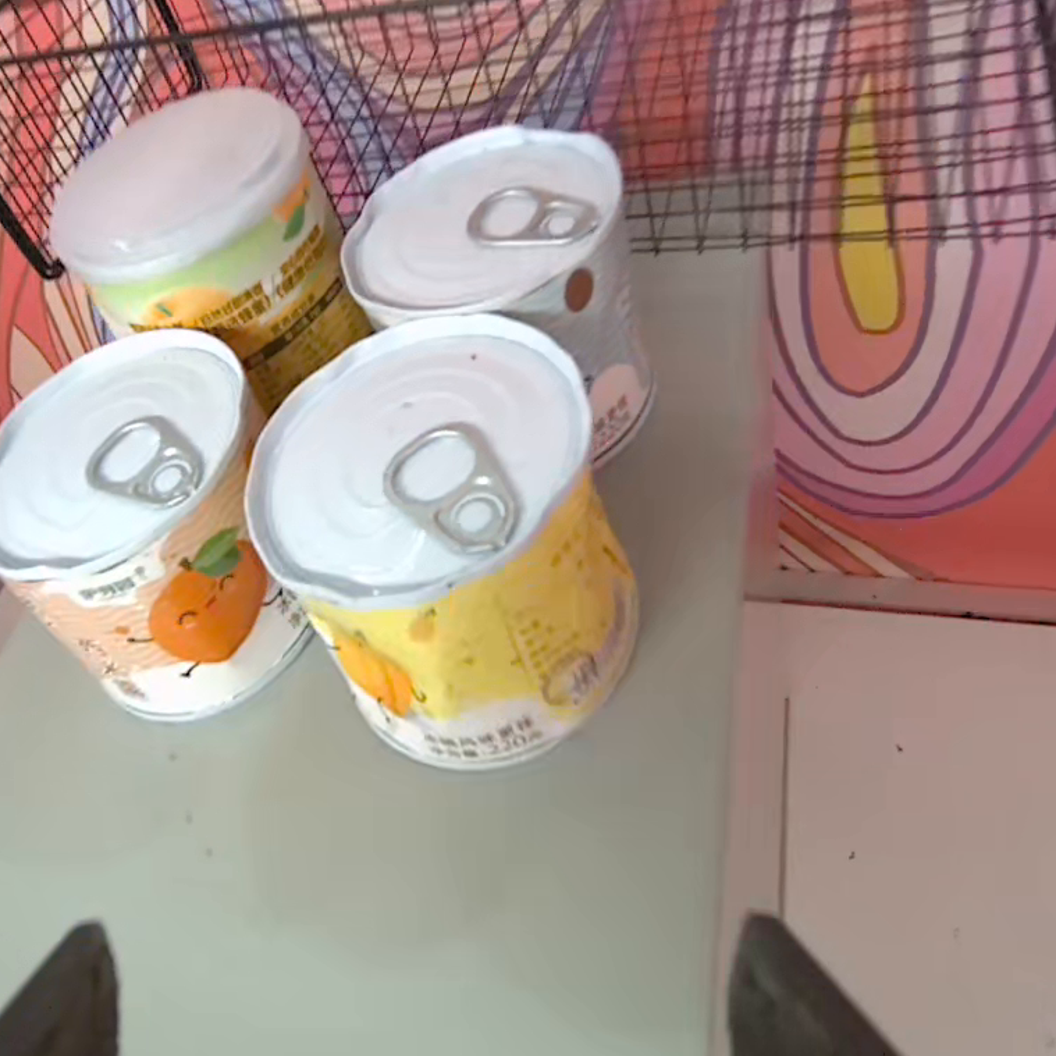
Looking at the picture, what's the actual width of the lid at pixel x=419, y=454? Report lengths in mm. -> Roughly 74 mm
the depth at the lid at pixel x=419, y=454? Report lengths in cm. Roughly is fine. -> Roughly 20 cm
